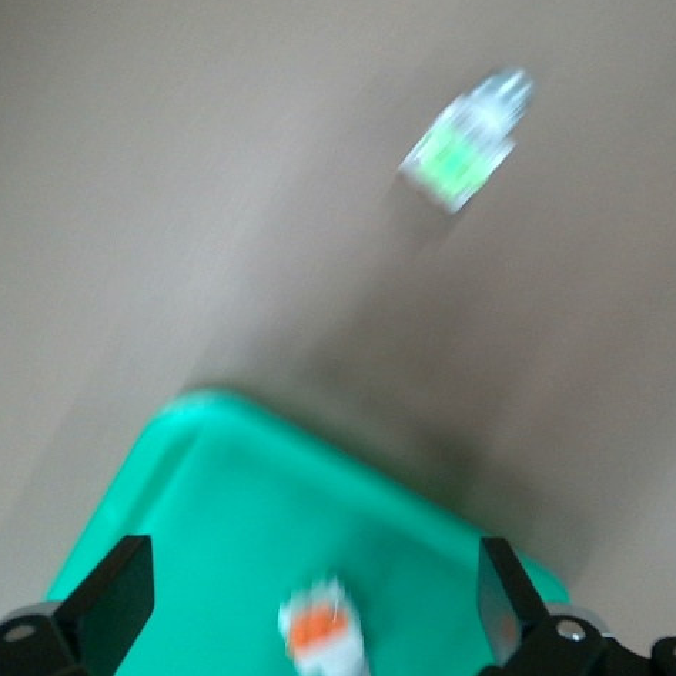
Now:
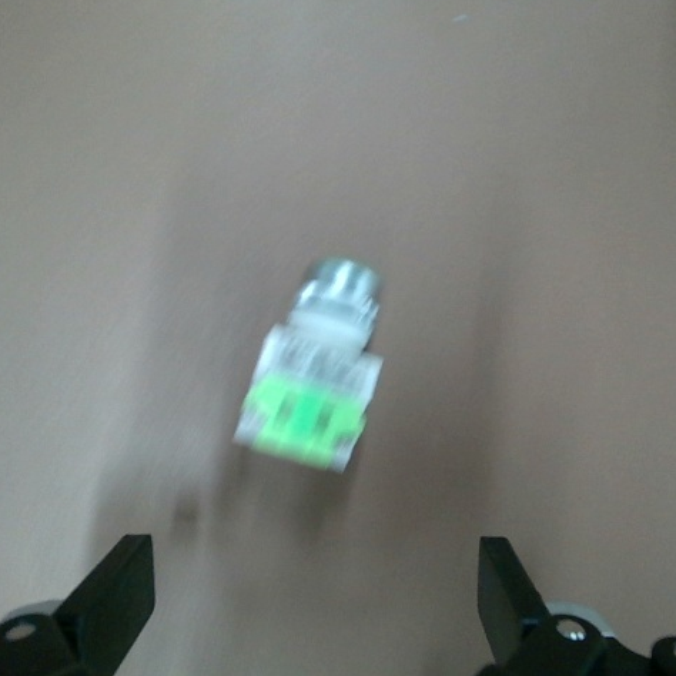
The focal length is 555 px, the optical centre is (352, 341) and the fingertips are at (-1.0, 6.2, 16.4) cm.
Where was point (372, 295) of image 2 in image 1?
[527, 101]
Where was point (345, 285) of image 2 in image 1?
[514, 85]
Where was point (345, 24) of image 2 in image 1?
out of view
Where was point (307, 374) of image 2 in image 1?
[467, 135]
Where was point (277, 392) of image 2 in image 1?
[444, 140]
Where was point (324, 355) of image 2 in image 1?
[482, 127]
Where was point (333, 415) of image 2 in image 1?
[470, 168]
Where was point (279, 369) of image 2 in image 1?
[452, 125]
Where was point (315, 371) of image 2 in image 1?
[472, 136]
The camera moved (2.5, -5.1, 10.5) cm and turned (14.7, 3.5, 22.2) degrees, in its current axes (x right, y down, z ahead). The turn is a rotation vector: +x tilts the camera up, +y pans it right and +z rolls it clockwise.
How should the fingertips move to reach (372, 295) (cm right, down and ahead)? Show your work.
Same point in image 1: (527, 101)
Lens distortion: small
With the camera's turn undone = (527, 101) rotated by (-14.7, -3.5, -22.2) degrees = (411, 219)
Disparity in y = 219 - 295 = -76 px
Pixels from centre = 219 - 341 = -122 px
Depth = (focal length · move down - pixels from centre · move ahead) / disparity = (555 · (-5.1) - (-122) · 10.5) / (-76) = (-2830.5 - (-1281)) / (-76) = -1549.5 / (-76) = 20.4 cm
Right of the camera = (x - centre x) · depth / focal length = (372 - 352) · 20.4 / 555 = 0.7 cm
Down from the camera = (y - centre y) · depth / focal length = (295 - 341) · 20.4 / 555 = -1.7 cm
From the fingertips = (right, down, depth) - fingertips = (0.7, -1.7, 20.4) - (-1.0, 6.2, 16.4) = (1.7, -7.9, 4.0) cm
Is that point where the fingertips would close? no
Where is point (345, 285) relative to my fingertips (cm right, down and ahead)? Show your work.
Same point in image 1: (514, 85)
Lens distortion: small
With the camera's turn undone = (514, 85) rotated by (-14.7, -3.5, -22.2) degrees = (394, 210)
Disparity in y = 210 - 285 = -75 px
Pixels from centre = 210 - 341 = -131 px
Depth = (focal length · move down - pixels from centre · move ahead) / disparity = (555 · (-5.1) - (-131) · 10.5) / (-75) = (-2830.5 - (-1375.5)) / (-75) = -1455 / (-75) = 19.4 cm
Right of the camera = (x - centre x) · depth / focal length = (345 - 352) · 19.4 / 555 = -0.2 cm
Down from the camera = (y - centre y) · depth / focal length = (285 - 341) · 19.4 / 555 = -2.0 cm
From the fingertips = (right, down, depth) - fingertips = (-0.2, -2.0, 19.4) - (-1.0, 6.2, 16.4) = (0.8, -8.2, 3.0) cm
Is that point where the fingertips would close? no
